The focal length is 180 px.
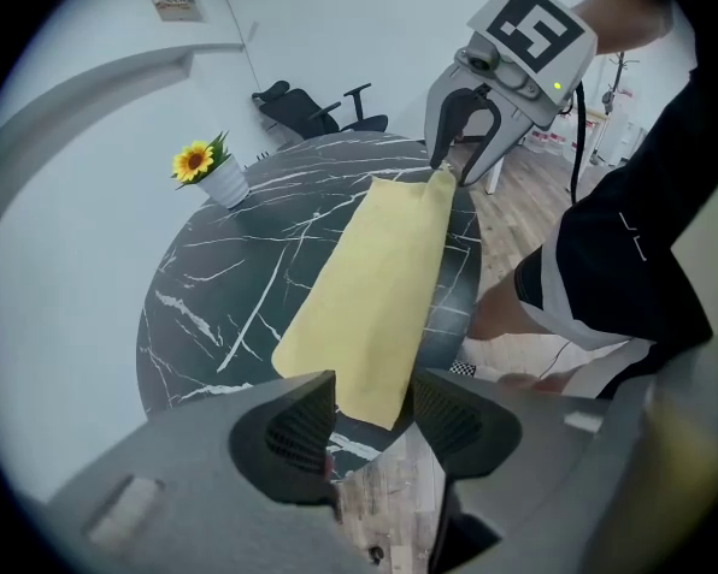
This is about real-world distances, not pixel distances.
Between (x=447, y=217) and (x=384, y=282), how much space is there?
0.105 metres

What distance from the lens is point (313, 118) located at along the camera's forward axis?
0.861 m

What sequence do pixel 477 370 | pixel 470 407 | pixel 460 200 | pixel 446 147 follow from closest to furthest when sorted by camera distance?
pixel 470 407 < pixel 446 147 < pixel 460 200 < pixel 477 370

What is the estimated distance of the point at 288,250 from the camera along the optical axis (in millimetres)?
234

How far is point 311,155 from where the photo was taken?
385 mm

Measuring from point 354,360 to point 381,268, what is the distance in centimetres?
9.1

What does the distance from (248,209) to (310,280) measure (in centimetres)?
26.8

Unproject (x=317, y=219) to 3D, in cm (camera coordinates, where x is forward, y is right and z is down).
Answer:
(24.9, -6.0, -9.6)

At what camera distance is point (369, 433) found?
0.118 meters

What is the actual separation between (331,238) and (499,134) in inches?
8.39

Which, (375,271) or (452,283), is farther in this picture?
(375,271)

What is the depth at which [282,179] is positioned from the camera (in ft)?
1.170

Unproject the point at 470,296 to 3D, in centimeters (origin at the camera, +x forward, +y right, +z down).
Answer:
(14.5, 9.9, 0.9)

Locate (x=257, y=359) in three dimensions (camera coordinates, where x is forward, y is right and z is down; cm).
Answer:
(17.2, -10.7, 7.6)

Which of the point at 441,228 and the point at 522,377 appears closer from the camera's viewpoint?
the point at 441,228

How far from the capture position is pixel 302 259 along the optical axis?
0.219m

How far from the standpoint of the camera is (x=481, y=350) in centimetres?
69.8

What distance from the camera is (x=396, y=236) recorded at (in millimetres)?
194

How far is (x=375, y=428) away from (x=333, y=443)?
0.123ft

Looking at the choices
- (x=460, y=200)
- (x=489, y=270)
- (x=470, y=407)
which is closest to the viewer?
(x=470, y=407)

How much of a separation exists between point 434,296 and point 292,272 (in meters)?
0.162

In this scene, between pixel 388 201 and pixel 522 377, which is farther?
pixel 522 377

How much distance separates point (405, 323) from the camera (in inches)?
5.90
